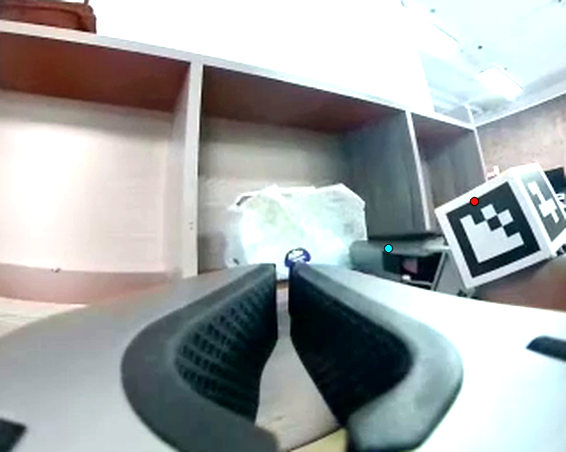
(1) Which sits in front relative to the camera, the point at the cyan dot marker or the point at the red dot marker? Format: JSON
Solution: {"value": "point at the red dot marker"}
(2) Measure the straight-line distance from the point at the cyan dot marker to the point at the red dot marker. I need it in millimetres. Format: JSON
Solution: {"value_mm": 99}
